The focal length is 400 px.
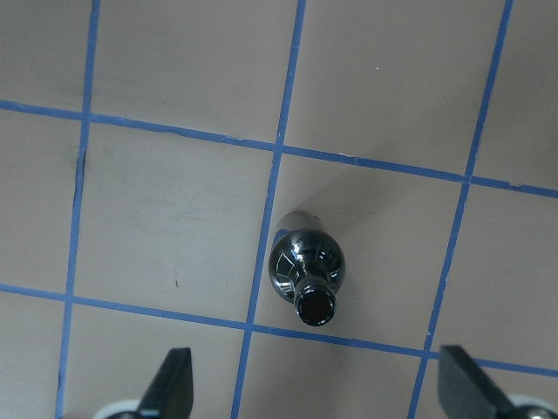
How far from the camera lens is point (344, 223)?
0.52 meters

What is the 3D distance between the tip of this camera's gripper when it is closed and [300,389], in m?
0.43

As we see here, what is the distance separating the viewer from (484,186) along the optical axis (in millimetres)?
510

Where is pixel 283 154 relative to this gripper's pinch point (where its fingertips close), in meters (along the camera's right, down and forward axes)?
(-0.011, -0.126, 0.344)

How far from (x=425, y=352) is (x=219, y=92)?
43.3 centimetres

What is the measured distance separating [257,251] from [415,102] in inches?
10.68

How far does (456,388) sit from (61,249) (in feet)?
1.71

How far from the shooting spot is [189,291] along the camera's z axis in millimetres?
530

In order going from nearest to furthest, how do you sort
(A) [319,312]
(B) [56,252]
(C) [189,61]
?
(A) [319,312], (C) [189,61], (B) [56,252]

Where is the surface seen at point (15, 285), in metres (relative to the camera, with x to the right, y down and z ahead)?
(-0.352, 0.100, 0.529)

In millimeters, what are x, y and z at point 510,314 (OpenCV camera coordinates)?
(302, 141, 534)

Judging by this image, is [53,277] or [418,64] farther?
[53,277]

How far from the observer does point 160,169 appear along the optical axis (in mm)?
507

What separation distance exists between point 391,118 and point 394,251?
0.17 meters

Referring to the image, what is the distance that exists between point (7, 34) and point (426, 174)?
541 mm

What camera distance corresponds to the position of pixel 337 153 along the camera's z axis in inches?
19.85

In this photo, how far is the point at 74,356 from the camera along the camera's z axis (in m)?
0.54

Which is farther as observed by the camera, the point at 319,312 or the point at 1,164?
the point at 1,164

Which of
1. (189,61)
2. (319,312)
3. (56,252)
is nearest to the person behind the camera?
(319,312)

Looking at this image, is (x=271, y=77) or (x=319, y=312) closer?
(x=319, y=312)

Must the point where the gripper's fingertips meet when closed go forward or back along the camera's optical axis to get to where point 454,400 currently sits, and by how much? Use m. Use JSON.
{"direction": "back", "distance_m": 0.028}

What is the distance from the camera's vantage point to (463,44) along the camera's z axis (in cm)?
48.5

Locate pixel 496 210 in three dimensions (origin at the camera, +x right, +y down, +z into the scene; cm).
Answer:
(27.3, 0.3, 51.4)

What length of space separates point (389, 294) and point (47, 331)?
0.46 m

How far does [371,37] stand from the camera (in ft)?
1.59

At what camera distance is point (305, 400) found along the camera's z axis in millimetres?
552

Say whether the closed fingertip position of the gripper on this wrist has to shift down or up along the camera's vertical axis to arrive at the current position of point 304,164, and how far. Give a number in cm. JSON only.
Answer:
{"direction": "up", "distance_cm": 11.4}
